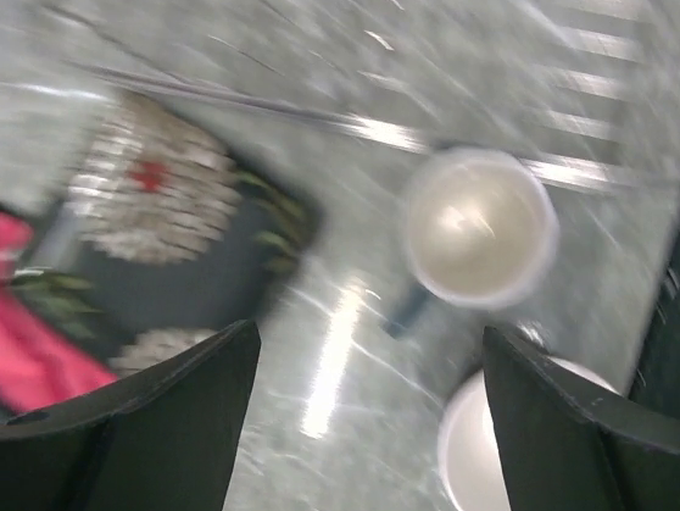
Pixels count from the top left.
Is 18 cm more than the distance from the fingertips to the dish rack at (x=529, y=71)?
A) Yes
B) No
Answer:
B
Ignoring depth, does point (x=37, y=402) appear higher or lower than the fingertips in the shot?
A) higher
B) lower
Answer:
B
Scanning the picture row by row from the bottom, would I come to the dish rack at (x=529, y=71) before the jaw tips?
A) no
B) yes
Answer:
A
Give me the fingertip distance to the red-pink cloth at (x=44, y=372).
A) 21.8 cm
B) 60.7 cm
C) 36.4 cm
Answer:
C
